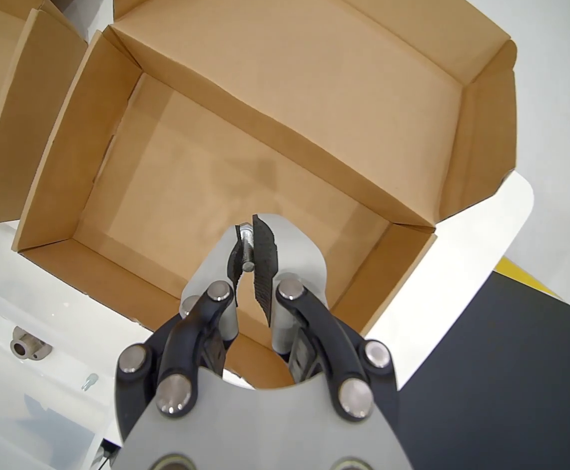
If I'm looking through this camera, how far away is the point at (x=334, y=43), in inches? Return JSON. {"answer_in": 9.3}
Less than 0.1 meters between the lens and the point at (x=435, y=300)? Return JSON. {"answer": false}
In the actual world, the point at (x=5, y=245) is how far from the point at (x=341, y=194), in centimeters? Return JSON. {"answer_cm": 40.5}
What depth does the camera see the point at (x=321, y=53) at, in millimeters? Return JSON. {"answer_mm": 225}
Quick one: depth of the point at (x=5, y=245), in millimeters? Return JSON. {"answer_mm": 257}
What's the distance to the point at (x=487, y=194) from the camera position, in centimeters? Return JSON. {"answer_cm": 18.1}
